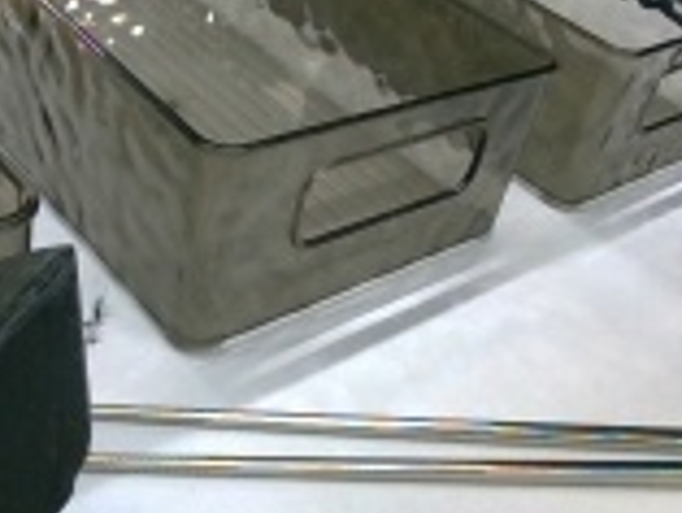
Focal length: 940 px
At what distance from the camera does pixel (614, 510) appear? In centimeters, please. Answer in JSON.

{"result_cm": 27.7}

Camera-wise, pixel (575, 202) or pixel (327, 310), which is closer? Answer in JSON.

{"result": "pixel (327, 310)"}

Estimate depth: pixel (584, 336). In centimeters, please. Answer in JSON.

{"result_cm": 33.8}

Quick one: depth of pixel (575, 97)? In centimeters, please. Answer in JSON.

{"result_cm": 38.0}

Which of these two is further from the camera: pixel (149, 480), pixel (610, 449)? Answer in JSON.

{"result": "pixel (610, 449)"}

